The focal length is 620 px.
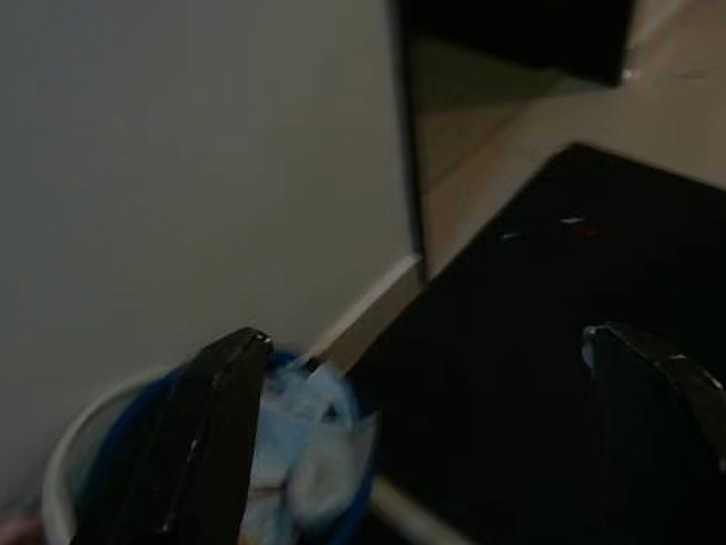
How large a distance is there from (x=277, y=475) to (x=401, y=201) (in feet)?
1.576

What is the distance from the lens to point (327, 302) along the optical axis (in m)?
0.953

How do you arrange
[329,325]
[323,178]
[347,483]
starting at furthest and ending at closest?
1. [329,325]
2. [323,178]
3. [347,483]

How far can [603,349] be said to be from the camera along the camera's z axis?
101 mm

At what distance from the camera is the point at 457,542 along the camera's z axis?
82.7 centimetres

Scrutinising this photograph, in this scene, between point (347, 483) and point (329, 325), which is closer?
point (347, 483)

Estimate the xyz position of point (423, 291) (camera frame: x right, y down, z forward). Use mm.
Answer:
(110, 34, 1122)

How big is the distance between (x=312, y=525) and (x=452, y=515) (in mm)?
292

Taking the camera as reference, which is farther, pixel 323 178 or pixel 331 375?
pixel 323 178

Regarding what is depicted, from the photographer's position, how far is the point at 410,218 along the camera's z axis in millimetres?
1024

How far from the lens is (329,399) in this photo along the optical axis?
2.254ft

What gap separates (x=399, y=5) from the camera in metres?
0.796

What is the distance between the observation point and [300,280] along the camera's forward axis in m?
0.880

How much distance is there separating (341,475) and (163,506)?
1.961ft

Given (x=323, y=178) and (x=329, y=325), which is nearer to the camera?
(x=323, y=178)

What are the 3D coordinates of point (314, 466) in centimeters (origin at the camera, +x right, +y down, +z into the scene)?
(-5.0, 20.1, 65.1)

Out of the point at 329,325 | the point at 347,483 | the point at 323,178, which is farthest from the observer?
the point at 329,325

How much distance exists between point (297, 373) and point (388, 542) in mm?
298

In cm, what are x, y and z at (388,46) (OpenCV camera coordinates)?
(3.4, -29.6, 81.3)

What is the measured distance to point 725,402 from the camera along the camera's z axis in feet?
0.259

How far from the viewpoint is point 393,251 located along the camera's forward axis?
3.403 feet

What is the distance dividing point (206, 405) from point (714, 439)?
62 mm

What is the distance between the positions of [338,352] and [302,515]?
0.398m
